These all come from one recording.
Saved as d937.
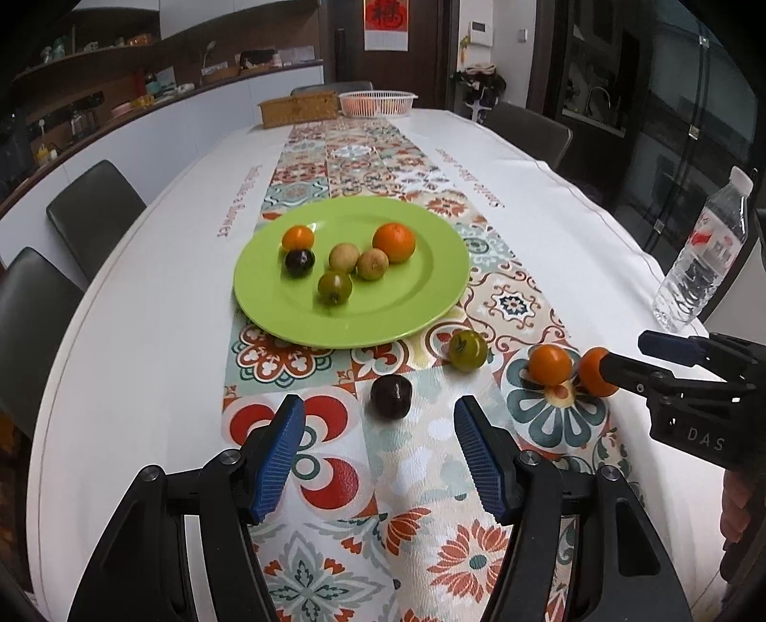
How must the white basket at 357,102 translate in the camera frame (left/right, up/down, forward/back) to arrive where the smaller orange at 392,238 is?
Right 7.9 cm, down 61.9 cm and back 47.5 cm
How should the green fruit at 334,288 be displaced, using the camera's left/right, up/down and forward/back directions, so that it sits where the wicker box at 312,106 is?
Left 18.0 cm, up 66.8 cm and forward 50.9 cm
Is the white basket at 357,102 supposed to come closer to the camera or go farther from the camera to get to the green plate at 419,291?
Closer
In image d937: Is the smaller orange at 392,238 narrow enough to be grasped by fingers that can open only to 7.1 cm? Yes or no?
Yes
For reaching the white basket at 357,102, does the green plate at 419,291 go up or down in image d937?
Up
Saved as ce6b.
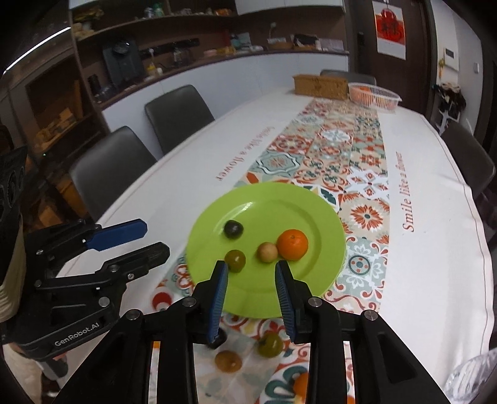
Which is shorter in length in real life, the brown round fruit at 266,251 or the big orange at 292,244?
The brown round fruit
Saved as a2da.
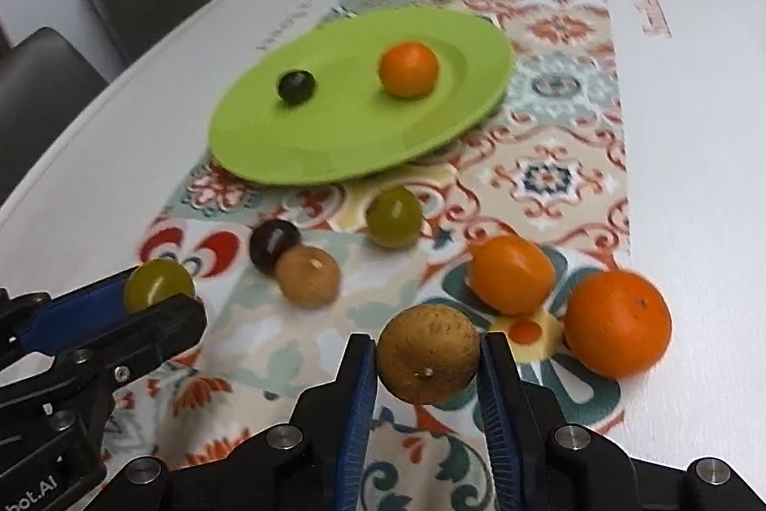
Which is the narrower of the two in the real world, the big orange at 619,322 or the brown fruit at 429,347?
The brown fruit
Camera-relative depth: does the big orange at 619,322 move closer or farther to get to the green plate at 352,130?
Farther
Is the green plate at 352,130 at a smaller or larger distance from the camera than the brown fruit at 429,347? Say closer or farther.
Farther
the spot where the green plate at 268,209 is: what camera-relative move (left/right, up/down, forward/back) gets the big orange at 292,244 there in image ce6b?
Left 2.2 cm, up 4.3 cm and forward 8.0 cm
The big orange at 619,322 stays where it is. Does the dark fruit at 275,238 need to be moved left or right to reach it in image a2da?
Right
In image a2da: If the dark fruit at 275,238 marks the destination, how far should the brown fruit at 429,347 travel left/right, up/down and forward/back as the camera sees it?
Left 7.4 cm, up 2.0 cm and forward 11.5 cm
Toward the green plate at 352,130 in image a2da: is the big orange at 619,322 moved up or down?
Up
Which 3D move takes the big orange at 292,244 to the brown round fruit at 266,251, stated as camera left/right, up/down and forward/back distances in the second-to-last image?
Left 3.0 cm, down 0.9 cm and forward 0.6 cm
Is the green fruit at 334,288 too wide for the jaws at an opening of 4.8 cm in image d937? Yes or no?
No
